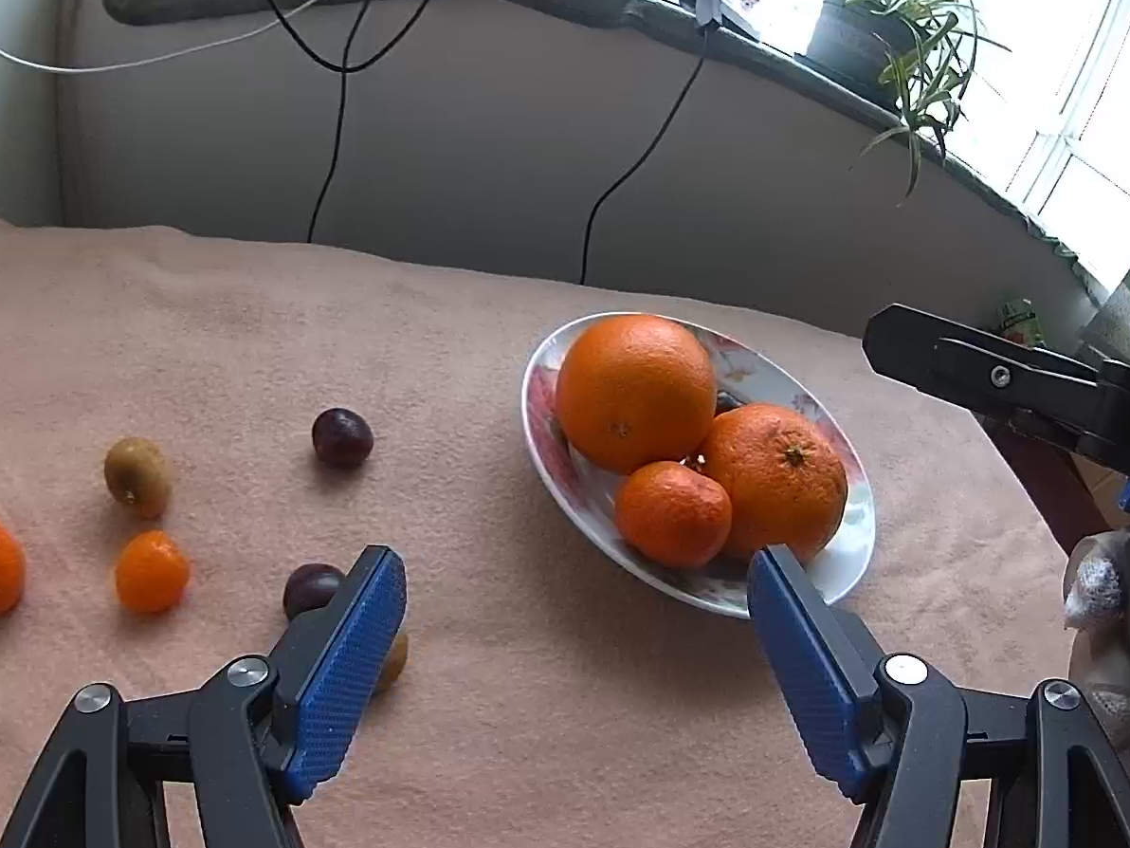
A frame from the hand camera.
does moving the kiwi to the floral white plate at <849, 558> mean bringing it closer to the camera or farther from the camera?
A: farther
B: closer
A
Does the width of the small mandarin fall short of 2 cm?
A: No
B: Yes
A
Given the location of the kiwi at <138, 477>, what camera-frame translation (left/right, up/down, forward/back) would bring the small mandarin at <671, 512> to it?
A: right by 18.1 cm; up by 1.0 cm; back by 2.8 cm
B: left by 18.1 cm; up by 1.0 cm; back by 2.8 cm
B
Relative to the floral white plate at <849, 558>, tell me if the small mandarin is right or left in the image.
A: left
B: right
A
